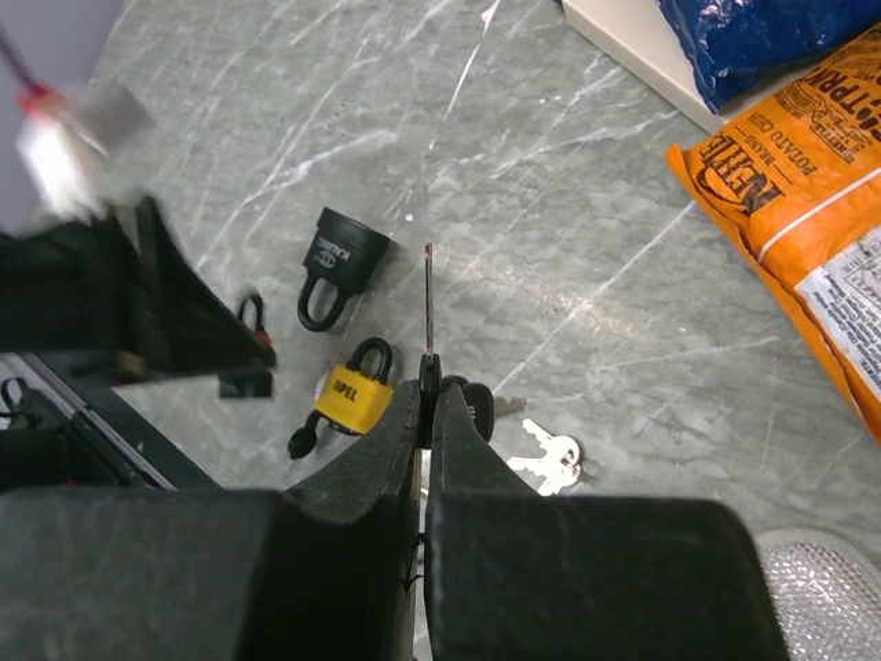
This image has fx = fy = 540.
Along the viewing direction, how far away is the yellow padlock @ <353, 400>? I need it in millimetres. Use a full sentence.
The distance between the lens and the yellow padlock @ <353, 400> is 357 millimetres.
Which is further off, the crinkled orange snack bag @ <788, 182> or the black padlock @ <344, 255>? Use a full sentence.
Of the two, the crinkled orange snack bag @ <788, 182> and the black padlock @ <344, 255>, the farther is the black padlock.
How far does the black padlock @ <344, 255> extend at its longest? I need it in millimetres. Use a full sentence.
The longest visible dimension of the black padlock @ <344, 255> is 88 millimetres.
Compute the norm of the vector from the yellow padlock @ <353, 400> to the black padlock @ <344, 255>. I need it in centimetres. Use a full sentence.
The real-world distance between the yellow padlock @ <353, 400> and the black padlock @ <344, 255> is approximately 10.3 centimetres.
